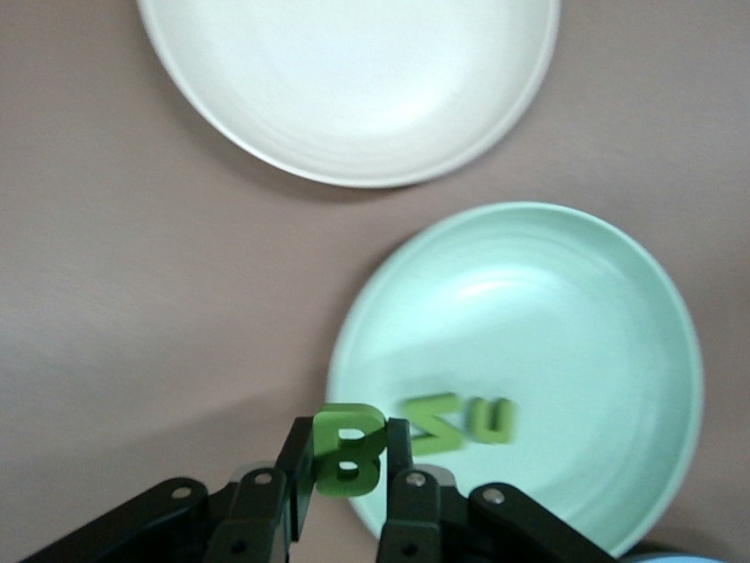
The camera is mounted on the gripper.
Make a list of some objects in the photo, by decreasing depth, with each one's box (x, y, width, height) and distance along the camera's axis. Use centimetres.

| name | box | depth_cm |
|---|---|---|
| mint green plate | [327, 203, 375, 353] | 25.2 |
| white plate | [138, 0, 421, 188] | 23.4 |

